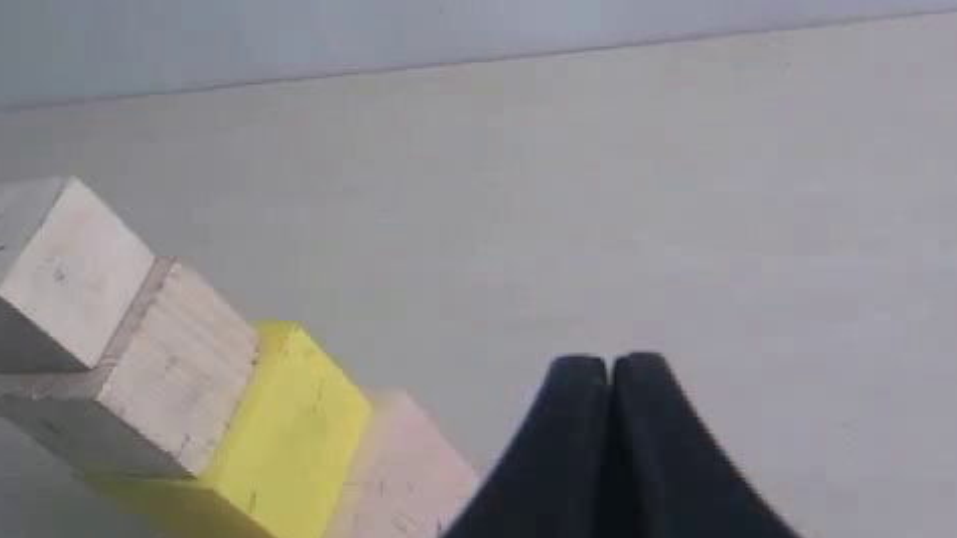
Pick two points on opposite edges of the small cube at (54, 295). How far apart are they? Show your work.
Real size: about 5.3 cm
Edges: (54, 180), (54, 371)
Size in pixels = 371 - 180 = 191 px
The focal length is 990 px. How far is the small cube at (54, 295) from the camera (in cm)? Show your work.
Depth = focal length * real size / size in pixels = 990 * 5.3 / 191 = 27.5 cm
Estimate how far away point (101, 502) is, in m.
0.497
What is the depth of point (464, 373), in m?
0.479
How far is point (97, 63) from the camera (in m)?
0.752
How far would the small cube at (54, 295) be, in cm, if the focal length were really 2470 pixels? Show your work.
Depth = focal length * real size / size in pixels = 2470 * 5.3 / 191 = 68.5 cm
